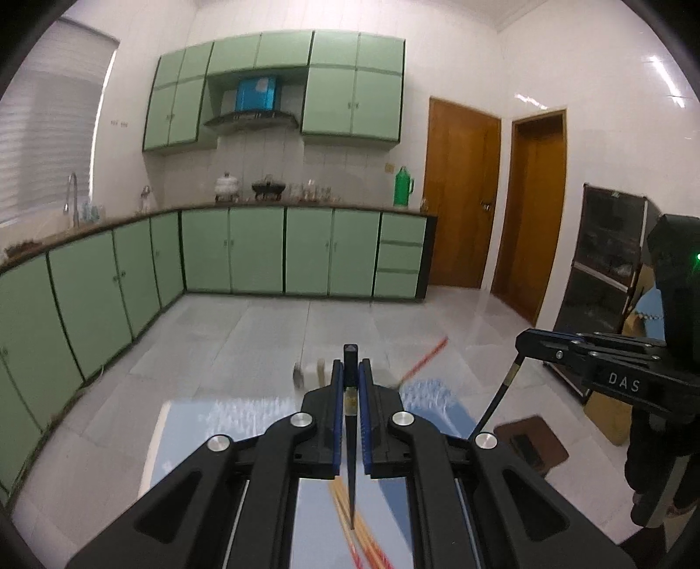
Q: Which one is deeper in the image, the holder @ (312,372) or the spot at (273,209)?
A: the spot at (273,209)
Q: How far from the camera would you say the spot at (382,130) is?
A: 185 cm
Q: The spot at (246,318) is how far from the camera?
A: 185 cm
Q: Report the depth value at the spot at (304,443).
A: 7 cm
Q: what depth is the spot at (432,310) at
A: 225 cm
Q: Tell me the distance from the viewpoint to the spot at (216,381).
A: 119 cm
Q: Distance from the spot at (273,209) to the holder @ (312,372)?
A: 183 cm
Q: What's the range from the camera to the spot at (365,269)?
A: 218 cm
